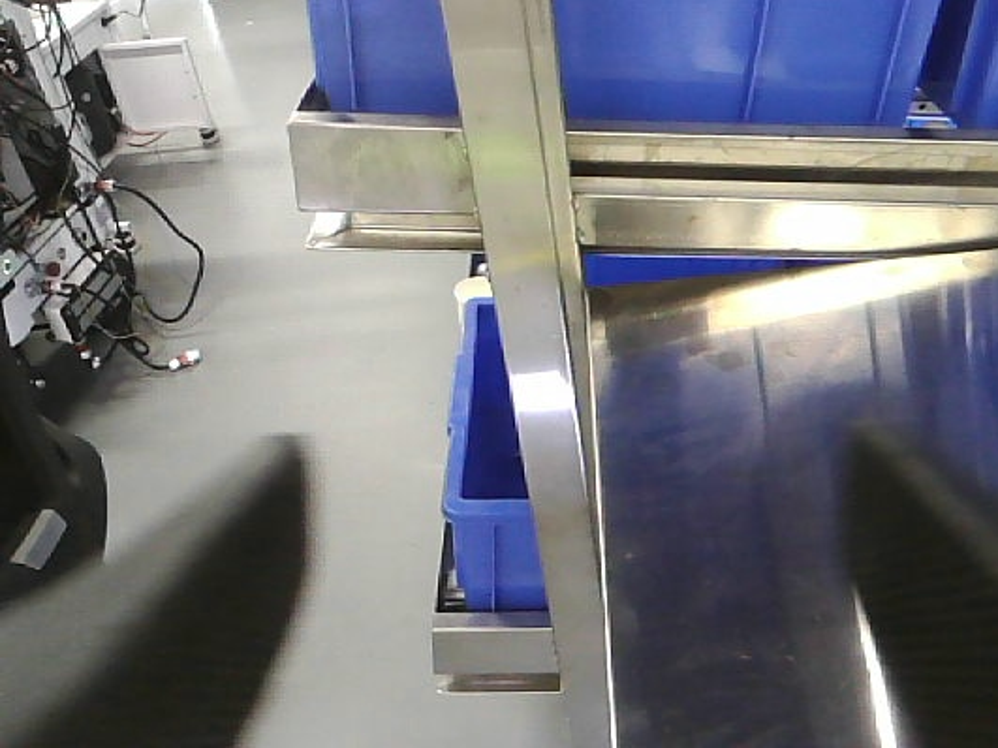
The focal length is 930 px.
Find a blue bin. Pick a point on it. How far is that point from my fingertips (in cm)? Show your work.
Where the fingertips would meet: at (586, 488), depth ≈ 12.0 cm
Blue bin: at (485, 504), depth ≈ 94.9 cm
Forward = object depth - fingertip depth = 94.9 - 12.0 = 82.9 cm
Right of the fingertips ≈ -10.1 cm
Down from the fingertips ≈ 22.3 cm
Distance = √(forward² + right² + down²) = √(82.9² + (-10.1)² + 22.3²) = 86.4 cm
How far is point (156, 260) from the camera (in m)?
2.251
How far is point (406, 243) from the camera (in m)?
0.695
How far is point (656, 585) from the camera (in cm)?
42.5
